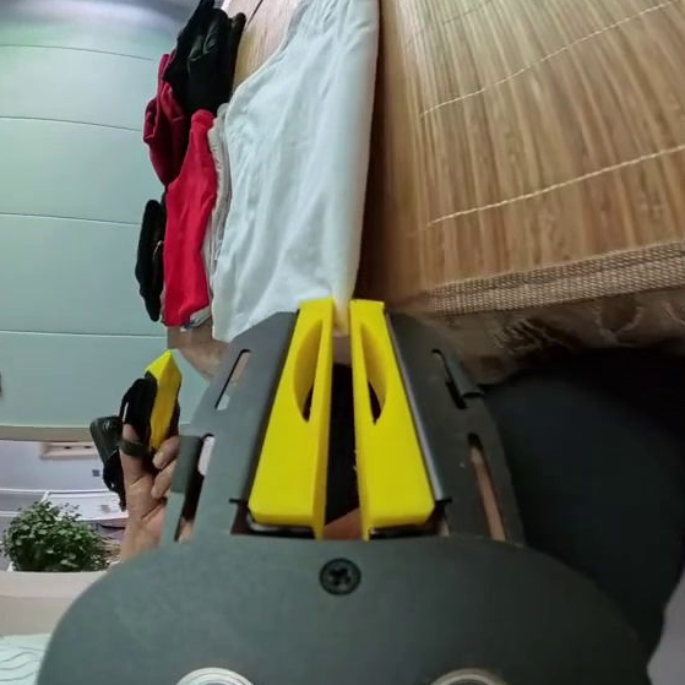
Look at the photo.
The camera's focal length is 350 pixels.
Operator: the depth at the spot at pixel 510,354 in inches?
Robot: Approx. 8.7 in.
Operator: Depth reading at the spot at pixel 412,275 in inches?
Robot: Approx. 8.6 in.
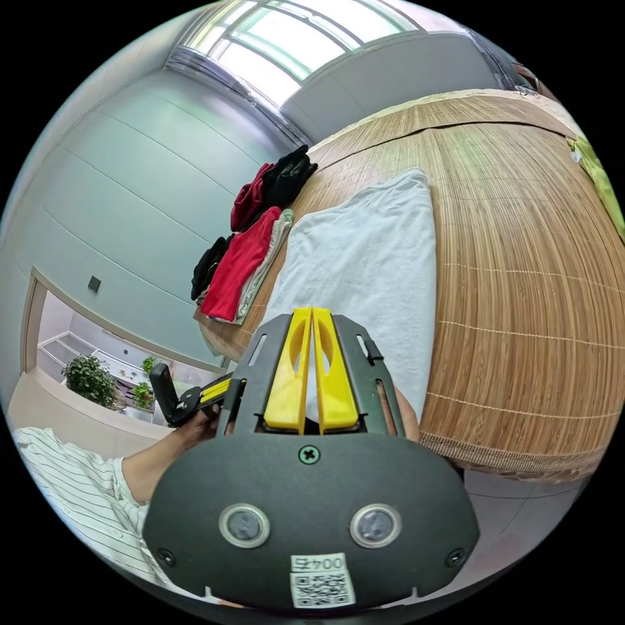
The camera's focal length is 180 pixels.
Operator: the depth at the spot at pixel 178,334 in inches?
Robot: Approx. 64.0 in.
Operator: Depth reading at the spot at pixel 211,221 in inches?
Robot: Approx. 65.7 in.
